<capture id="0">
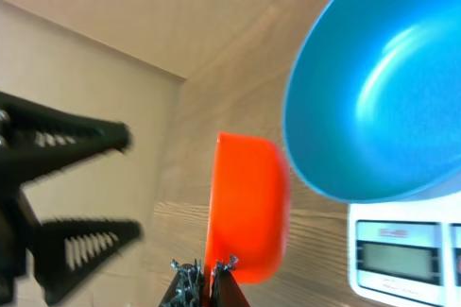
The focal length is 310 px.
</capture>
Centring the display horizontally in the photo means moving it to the left.
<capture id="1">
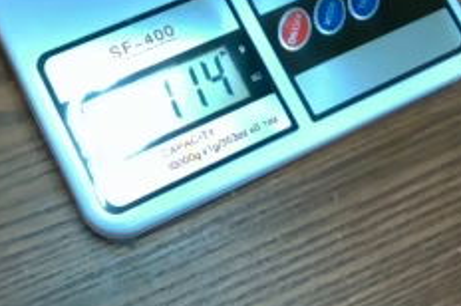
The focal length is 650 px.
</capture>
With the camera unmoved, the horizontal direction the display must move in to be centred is right.
